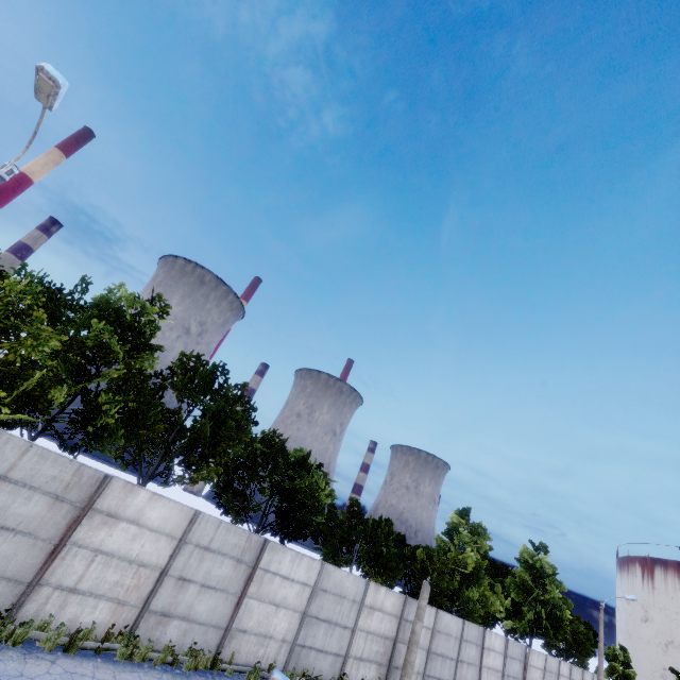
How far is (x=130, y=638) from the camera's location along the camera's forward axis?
9312 millimetres

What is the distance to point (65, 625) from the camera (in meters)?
8.42

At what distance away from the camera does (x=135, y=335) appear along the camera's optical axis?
13680 millimetres

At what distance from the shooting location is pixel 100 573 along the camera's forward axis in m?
9.54

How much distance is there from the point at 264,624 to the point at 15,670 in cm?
735

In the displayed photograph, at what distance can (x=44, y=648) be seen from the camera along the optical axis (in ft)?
26.7

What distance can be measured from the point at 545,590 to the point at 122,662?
35.0 metres

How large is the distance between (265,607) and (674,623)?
112931 millimetres

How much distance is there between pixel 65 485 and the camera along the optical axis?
363 inches

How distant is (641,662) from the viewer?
78.5 metres

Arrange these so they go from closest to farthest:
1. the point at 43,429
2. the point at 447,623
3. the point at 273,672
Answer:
the point at 273,672, the point at 43,429, the point at 447,623

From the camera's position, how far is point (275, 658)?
12.4 m

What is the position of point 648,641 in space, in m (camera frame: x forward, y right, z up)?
(78.50, 71.26, -69.55)

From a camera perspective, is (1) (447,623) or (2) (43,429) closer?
(2) (43,429)

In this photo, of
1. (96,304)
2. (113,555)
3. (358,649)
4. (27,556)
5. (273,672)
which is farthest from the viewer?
(358,649)

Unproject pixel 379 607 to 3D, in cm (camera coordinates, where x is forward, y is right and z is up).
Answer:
(1580, 185, -1242)

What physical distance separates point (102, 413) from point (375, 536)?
1699 cm

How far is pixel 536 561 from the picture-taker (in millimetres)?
32344

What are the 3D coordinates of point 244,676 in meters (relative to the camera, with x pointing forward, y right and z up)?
(11.13, -3.11, -11.01)

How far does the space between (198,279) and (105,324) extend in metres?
71.0

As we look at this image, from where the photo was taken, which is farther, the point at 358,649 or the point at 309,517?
the point at 309,517

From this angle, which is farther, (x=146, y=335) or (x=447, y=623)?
(x=447, y=623)

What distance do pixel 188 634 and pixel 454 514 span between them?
21.6m
